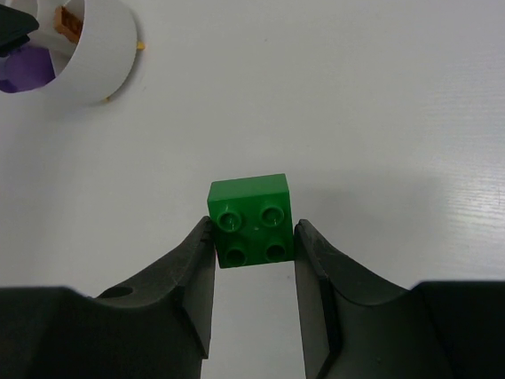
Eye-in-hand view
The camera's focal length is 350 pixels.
How wide does the hand have to open to take the green lego?
[a] 12.9 centimeters
[b] 6.0 centimeters
[c] 2.8 centimeters
c
the green lego vs the white divided bowl located at 91,67, which is further away
[a] the green lego
[b] the white divided bowl
b
